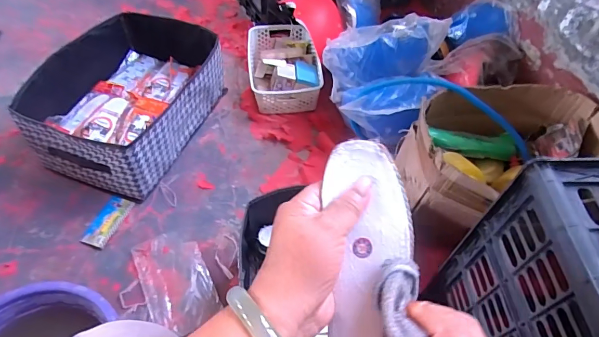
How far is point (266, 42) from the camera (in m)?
1.126
